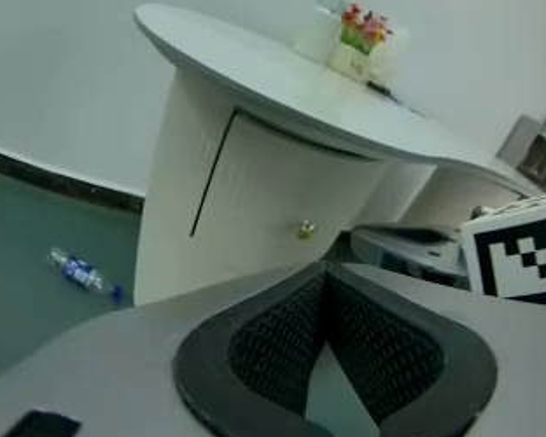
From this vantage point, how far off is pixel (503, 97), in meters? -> 0.869 meters
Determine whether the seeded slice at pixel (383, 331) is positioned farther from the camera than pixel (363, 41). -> I can't find the seeded slice in this picture.
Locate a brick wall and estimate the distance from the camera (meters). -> No brick wall in view, so I can't say.
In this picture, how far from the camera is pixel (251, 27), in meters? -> 0.595 meters
